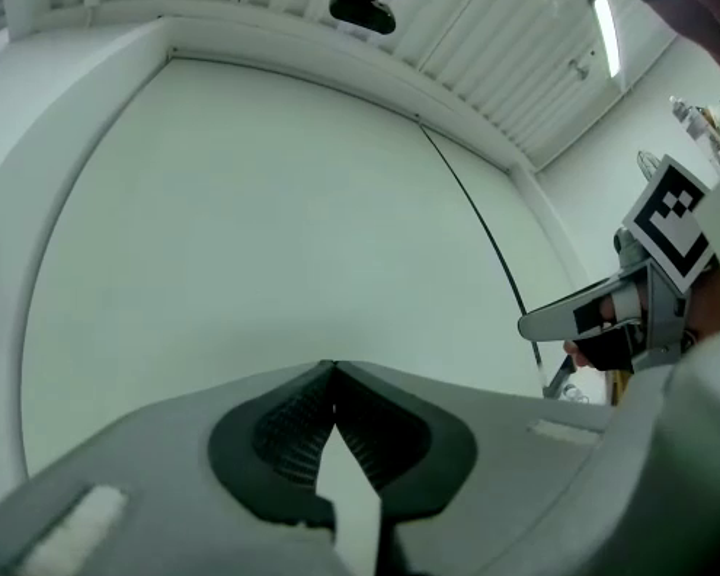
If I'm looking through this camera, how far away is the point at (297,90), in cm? Estimated at 79.3 cm.
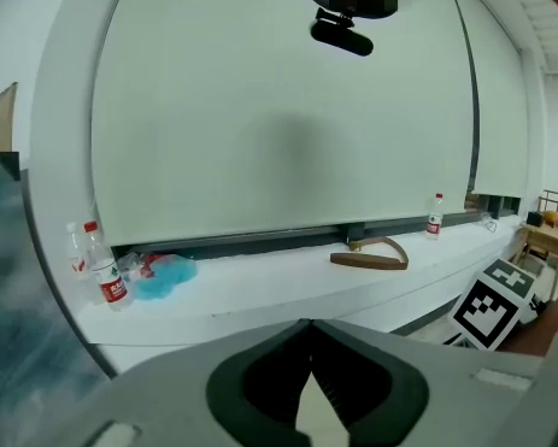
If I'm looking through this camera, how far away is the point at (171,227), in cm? Estimated at 52.4 cm.
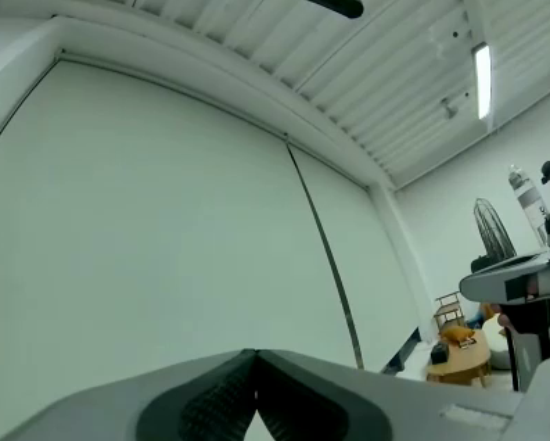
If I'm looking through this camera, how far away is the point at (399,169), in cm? Estimated at 324.5 cm.
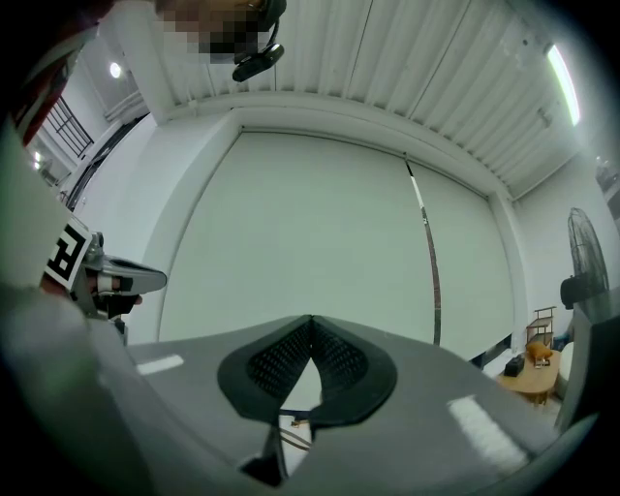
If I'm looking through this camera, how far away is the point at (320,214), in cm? Estimated at 88.0 cm.
